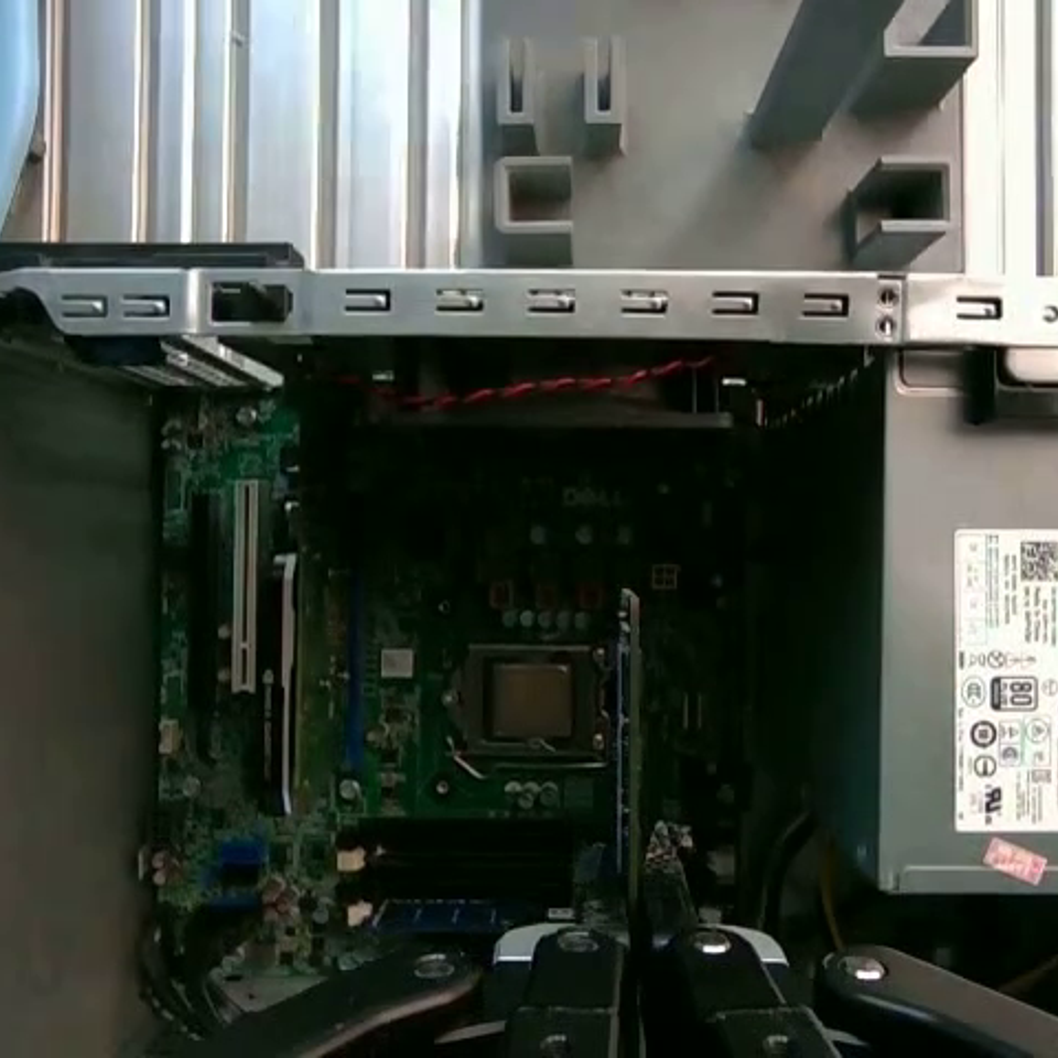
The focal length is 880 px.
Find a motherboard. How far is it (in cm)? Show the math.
Position in the image: (450, 649)
Edges: (161, 682), (734, 708)
Apparent size = sqrt((734 - 161)^2 + (708 - 682)^2) = 574 px
Actual size: about 23.8 cm
Depth = focal length * actual size / apparent size = 880 * 23.8 / 574 = 36.5 cm
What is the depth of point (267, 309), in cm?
20.9
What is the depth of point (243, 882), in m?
0.358
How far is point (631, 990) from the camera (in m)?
0.122
